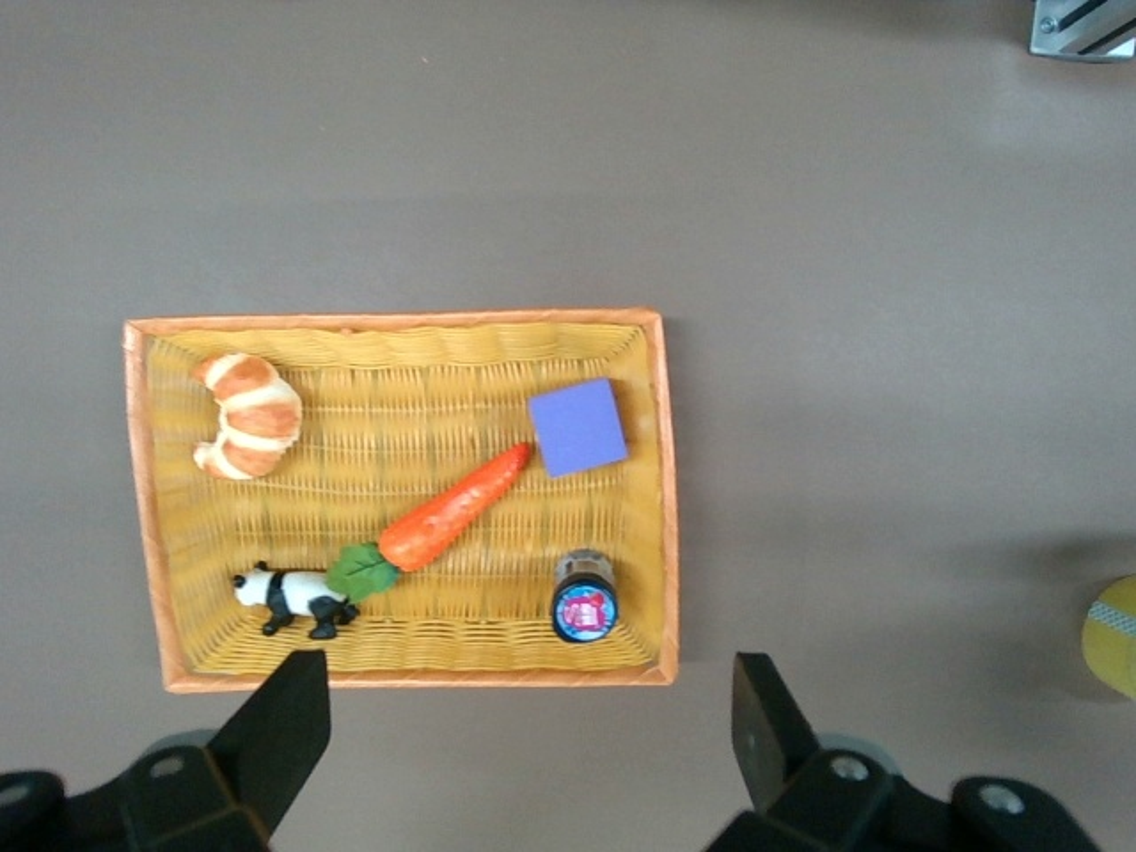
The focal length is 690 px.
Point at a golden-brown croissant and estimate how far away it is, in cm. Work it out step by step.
Position in the image: (247, 414)
Opposite edges: (246, 353), (249, 479)
Apparent span = √((249 − 246)² + (479 − 353)²) = 126 px
Physical span ≈ 9.7 cm
Distance = focal length × physical span ÷ apparent span = 690 × 9.7 ÷ 126 = 53.1 cm
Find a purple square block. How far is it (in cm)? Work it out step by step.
Position in the image: (579, 426)
Opposite edges: (536, 439), (620, 417)
Apparent span = √((620 − 536)² + (439 − 417)²) = 87 px
Physical span ≈ 6.3 cm
Distance = focal length × physical span ÷ apparent span = 690 × 6.3 ÷ 87 = 50.0 cm
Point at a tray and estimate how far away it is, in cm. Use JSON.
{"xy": [400, 362], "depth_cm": 54.5}
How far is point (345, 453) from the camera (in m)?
0.563
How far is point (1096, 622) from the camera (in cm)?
57.0
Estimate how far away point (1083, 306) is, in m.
0.561
